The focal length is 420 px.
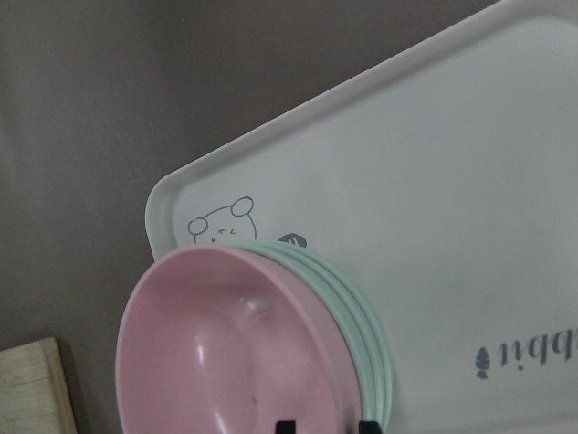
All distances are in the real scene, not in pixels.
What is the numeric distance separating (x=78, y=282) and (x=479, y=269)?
1.071 feet

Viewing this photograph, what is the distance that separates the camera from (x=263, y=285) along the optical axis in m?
0.242

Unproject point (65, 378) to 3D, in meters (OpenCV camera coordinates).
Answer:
(-0.204, 0.147, 0.385)

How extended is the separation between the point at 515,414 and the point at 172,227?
25.1 centimetres

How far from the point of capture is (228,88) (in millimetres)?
300

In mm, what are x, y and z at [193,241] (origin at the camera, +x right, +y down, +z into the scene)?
(-71, 18, 315)

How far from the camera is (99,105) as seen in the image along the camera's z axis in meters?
0.356

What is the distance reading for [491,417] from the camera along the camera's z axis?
0.748ft

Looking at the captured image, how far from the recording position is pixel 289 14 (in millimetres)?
277

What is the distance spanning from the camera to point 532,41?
216 mm

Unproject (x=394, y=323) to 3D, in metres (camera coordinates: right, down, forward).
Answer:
(0.063, 0.063, 0.250)

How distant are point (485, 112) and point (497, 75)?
20 millimetres

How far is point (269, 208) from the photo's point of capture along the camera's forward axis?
0.286 metres

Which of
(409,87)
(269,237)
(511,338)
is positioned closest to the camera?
(511,338)

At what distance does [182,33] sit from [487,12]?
210 mm

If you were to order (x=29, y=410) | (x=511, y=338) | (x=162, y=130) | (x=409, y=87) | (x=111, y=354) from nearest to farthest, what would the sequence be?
(x=511, y=338), (x=409, y=87), (x=162, y=130), (x=111, y=354), (x=29, y=410)

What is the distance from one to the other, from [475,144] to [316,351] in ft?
0.473

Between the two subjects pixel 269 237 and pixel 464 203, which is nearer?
pixel 464 203

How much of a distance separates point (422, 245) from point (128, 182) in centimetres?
23.5

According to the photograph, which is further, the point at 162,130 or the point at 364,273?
the point at 162,130

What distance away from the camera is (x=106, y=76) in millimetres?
352

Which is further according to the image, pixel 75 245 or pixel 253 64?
pixel 75 245

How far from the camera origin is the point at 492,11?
0.218 meters
